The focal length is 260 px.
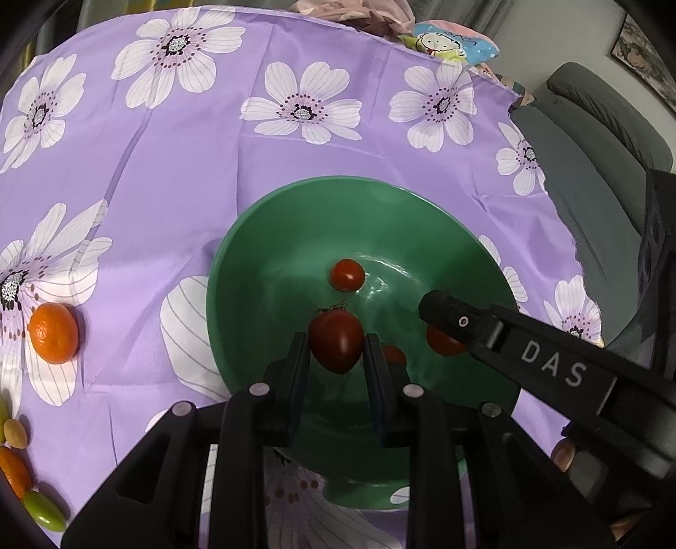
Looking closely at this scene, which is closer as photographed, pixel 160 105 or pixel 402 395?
pixel 402 395

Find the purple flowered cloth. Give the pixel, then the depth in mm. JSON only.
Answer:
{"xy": [170, 168], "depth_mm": 235}

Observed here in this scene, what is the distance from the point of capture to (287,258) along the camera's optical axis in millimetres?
192

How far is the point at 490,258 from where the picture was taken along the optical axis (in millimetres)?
184

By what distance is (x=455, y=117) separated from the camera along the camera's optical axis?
0.476 m

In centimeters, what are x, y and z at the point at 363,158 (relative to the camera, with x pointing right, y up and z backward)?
(3.9, 18.6, -38.2)

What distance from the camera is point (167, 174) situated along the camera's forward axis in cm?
22.9

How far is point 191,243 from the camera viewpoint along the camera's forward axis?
0.554ft

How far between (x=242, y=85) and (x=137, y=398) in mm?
477

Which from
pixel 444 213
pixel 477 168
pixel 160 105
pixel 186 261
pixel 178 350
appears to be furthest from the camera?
pixel 477 168

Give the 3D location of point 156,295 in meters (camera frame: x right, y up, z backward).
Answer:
(-0.125, -0.013, -0.146)

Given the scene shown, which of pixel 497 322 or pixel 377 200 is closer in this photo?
pixel 497 322

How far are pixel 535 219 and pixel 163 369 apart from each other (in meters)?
0.639

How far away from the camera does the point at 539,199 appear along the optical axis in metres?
0.447

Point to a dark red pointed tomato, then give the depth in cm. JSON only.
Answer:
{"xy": [336, 341], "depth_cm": 11.4}

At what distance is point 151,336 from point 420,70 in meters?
0.628

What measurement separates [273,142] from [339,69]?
9.56 inches

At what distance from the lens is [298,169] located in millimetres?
303

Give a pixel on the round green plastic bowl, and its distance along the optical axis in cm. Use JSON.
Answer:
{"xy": [261, 254], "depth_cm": 16.3}

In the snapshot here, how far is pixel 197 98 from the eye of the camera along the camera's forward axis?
1.043 feet

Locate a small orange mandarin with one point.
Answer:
(54, 321)

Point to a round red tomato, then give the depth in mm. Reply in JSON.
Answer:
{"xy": [347, 273], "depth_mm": 209}
